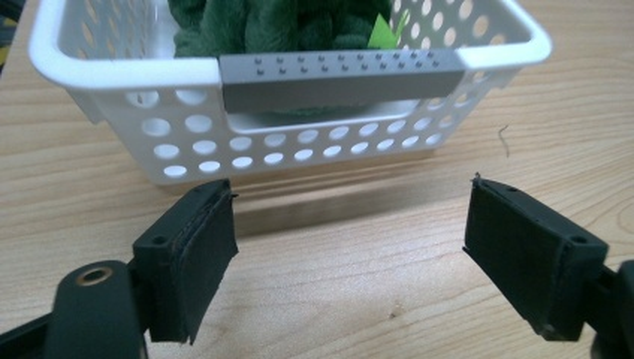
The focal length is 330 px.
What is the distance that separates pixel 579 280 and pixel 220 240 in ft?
0.270

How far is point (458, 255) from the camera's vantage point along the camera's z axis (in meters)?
0.154

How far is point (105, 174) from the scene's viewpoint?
0.151 metres

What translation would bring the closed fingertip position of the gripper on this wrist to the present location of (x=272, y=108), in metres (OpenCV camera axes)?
(-0.023, -0.030, -0.012)

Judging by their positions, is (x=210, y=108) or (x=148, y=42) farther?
(x=148, y=42)

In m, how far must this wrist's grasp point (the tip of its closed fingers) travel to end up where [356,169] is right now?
0.061

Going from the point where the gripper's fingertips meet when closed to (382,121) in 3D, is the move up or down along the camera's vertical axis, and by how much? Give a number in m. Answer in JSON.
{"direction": "up", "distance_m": 0.033}

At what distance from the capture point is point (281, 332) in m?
0.126

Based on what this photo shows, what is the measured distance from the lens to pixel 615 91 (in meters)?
0.247

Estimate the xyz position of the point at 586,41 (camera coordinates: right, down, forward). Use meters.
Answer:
(0.237, -0.122, 0.283)

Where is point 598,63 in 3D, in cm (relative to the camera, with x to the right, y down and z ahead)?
(23.2, -9.6, 26.6)

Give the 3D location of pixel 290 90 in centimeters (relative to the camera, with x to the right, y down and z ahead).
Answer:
(-0.8, -2.7, 9.7)

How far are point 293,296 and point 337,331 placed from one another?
0.022 m

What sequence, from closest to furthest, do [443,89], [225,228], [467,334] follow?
[225,228] < [443,89] < [467,334]

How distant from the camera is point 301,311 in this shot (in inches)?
5.14

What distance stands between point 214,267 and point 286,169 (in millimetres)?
88

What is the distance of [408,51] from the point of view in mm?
108

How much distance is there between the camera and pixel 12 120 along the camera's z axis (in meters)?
0.158

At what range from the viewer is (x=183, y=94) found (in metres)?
0.100

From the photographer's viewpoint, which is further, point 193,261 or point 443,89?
point 443,89

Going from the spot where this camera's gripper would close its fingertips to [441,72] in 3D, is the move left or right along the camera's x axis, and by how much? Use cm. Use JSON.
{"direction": "right", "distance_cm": 3.2}

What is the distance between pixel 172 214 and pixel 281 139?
0.222 ft

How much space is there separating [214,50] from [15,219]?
0.110 m

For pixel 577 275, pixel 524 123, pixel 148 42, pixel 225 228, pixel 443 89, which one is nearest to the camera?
pixel 577 275

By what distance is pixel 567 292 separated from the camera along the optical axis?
0.067 metres

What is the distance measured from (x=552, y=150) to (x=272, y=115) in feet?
0.572

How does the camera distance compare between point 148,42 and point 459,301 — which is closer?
point 459,301
